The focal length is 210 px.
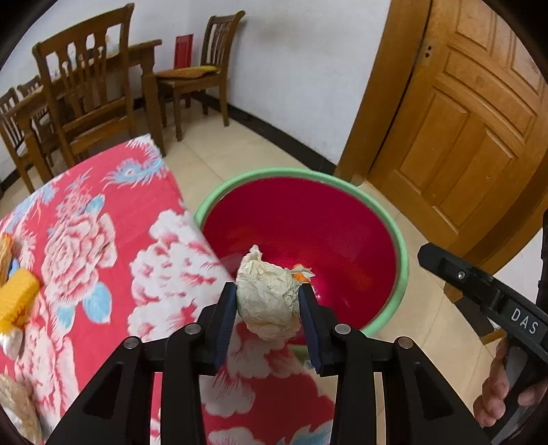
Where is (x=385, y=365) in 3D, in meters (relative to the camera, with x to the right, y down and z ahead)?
(0.045, 0.051, 0.061)

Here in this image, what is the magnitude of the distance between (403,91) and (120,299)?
128.6 cm

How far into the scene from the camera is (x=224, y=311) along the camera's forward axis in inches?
3.55

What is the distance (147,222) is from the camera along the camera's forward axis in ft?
0.601

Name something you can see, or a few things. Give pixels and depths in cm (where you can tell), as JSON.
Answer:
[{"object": "red basin", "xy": [400, 253], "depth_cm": 20.5}, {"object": "pale wad", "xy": [17, 407]}, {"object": "flowered counter", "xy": [102, 239], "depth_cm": 16.3}, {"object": "orange scrap", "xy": [298, 275]}]

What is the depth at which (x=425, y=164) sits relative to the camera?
2.840ft

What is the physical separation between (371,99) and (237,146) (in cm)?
88.1

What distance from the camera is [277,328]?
4.40 inches

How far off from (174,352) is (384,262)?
0.253 meters

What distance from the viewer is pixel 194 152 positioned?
1209 millimetres

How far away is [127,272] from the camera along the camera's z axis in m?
0.149

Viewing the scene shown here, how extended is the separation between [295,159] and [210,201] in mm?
1137

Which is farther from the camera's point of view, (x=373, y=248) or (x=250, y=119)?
(x=250, y=119)

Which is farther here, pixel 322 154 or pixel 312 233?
pixel 322 154

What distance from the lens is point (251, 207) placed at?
31.0 cm

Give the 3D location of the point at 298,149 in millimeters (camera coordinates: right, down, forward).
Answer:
(177, -521, 1216)

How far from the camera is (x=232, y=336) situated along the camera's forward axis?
0.441 ft

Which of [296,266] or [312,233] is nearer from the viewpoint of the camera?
[312,233]
